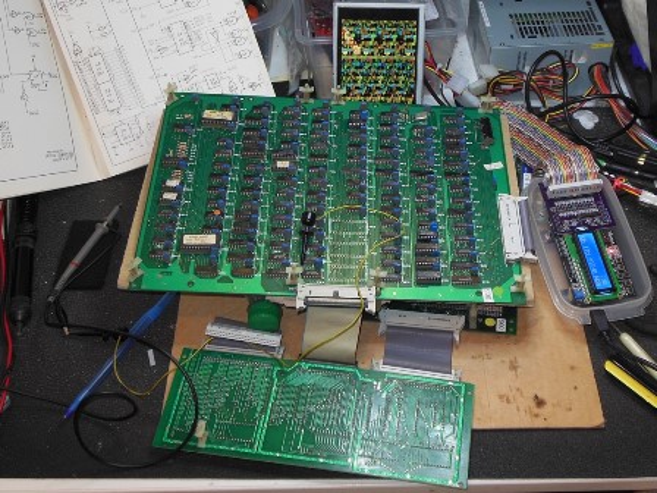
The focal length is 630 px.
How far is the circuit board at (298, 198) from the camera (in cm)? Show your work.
Opposite edges: (125, 252), (523, 267)
Actual span ≈ 39.2 cm
Span in pixels = √((523 − 125)² + (267 − 252)²) = 398 px
Depth = focal length × actual span ÷ span in pixels = 630 × 39.2 ÷ 398 = 62.1 cm
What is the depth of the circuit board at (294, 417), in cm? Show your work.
Opposite edges: (167, 395), (471, 435)
Actual span ≈ 27.0 cm
Span in pixels = √((471 − 167)² + (435 − 395)²) = 307 px
Depth = focal length × actual span ÷ span in pixels = 630 × 27.0 ÷ 307 = 55.4 cm
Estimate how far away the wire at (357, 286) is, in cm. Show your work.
Opposite edges: (336, 206), (309, 356)
Actual span ≈ 13.6 cm
Span in pixels = √((336 − 309)² + (356 − 206)²) = 152 px
Depth = focal length × actual span ÷ span in pixels = 630 × 13.6 ÷ 152 = 56.4 cm
